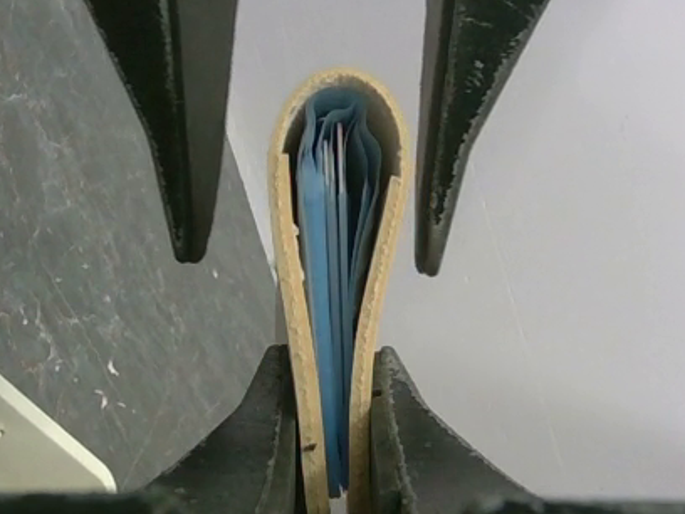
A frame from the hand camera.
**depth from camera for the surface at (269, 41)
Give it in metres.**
Approximately 0.791 metres

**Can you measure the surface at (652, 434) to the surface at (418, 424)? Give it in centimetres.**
Approximately 73.1 centimetres

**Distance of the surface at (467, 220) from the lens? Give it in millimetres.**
Approximately 764 millimetres

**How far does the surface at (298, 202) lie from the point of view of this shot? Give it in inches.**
Approximately 4.6 inches

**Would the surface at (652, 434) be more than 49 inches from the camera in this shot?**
No

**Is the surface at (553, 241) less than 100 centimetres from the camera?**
Yes

